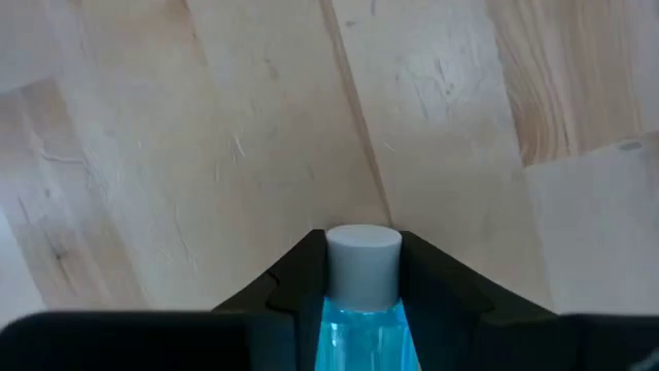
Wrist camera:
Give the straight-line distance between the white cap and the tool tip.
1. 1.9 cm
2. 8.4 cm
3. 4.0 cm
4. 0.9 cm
1

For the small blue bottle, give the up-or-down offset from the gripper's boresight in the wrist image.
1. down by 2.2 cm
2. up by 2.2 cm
1

